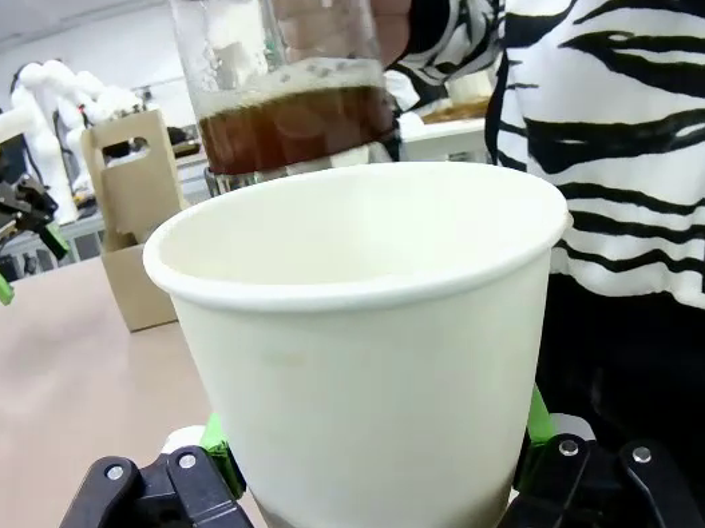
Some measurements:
Pick the nearer of the point at (111, 364) and the point at (118, 24).
The point at (111, 364).
what is distance of the carrier at (137, 217) to the camera
54.4cm.
How far off is the point at (470, 133) from the carrier at (137, 217)?
131.5cm.
